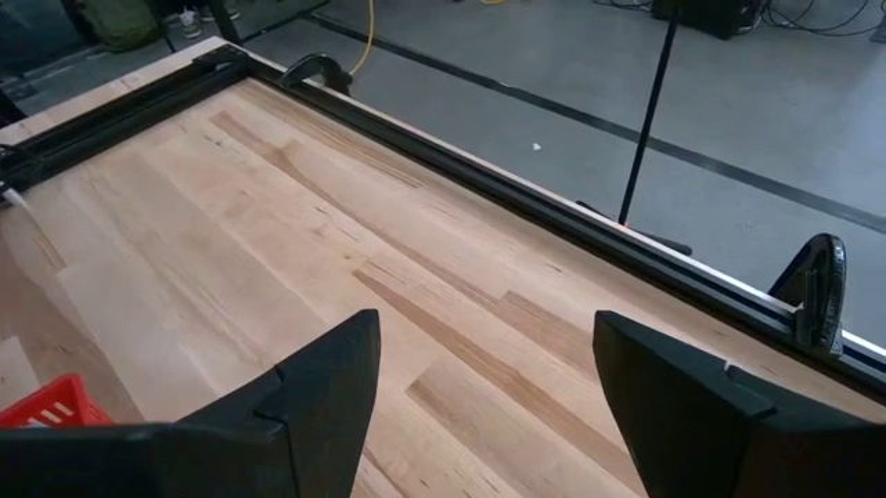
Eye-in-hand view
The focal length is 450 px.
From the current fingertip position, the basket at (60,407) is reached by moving 25.3 centimetres left, 13.2 centimetres down and 12.7 centimetres forward.
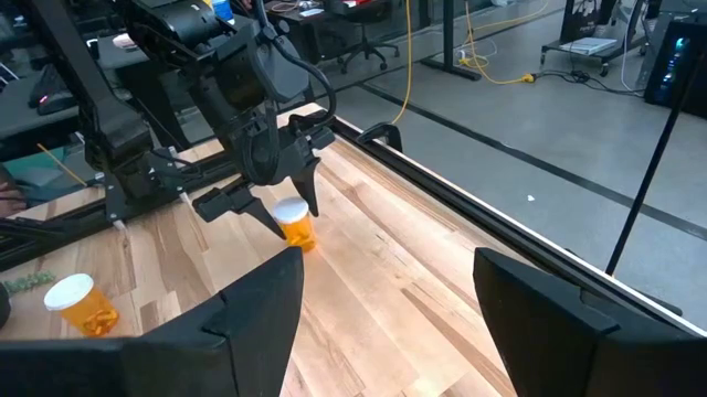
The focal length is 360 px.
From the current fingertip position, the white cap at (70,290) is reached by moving 33.1 centimetres left, 17.6 centimetres down and 23.4 centimetres forward.
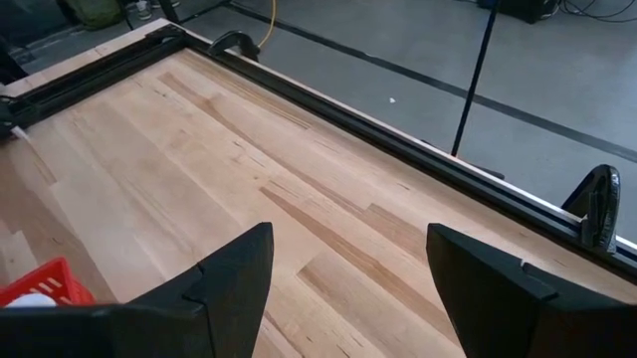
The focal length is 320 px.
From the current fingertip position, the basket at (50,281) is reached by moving 25.0 centimetres left, 12.6 centimetres down and 13.3 centimetres forward.
